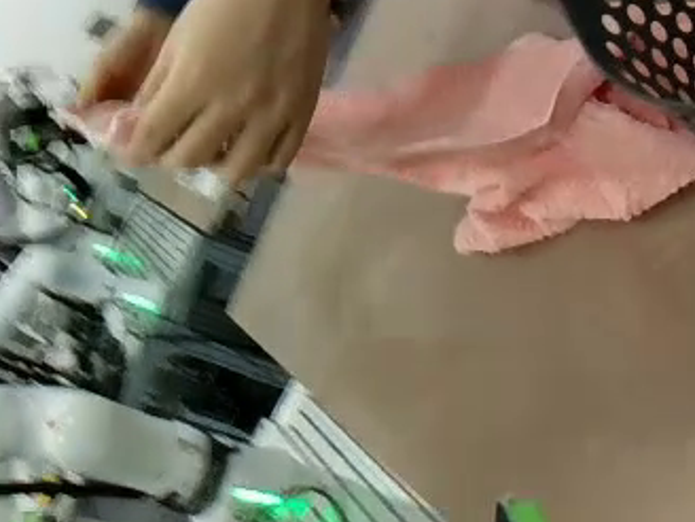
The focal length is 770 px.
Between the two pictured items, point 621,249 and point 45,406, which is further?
point 45,406

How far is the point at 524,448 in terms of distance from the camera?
0.597 m

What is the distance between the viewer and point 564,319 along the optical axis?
62.0cm

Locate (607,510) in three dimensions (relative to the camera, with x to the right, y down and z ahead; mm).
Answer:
(189, 172, 505)

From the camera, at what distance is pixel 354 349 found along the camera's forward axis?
2.871 feet

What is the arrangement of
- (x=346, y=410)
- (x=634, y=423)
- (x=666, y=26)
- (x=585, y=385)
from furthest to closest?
(x=346, y=410) → (x=585, y=385) → (x=634, y=423) → (x=666, y=26)

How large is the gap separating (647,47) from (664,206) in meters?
0.178

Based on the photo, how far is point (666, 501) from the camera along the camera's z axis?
0.467m

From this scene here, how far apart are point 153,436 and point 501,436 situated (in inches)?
22.44

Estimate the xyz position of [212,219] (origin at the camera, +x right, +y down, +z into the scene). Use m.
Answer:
(-0.398, -0.125, 2.253)

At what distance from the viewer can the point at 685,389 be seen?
1.624 ft

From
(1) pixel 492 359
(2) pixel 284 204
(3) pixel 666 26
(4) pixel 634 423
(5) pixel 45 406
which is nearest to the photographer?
(3) pixel 666 26

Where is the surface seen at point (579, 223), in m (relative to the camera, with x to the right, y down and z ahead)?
(0.203, -0.034, 0.649)

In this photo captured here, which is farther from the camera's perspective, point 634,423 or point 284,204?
point 284,204

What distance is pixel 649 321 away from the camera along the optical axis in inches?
21.51

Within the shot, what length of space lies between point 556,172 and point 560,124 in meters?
0.049

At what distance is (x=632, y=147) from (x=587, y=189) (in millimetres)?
58

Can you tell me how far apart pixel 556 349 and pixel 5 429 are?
0.714 metres

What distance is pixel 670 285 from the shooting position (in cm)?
54.3

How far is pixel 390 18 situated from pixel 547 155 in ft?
2.072

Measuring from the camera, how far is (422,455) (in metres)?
0.694

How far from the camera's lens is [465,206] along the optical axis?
808 millimetres

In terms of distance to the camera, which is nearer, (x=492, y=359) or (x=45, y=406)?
(x=492, y=359)
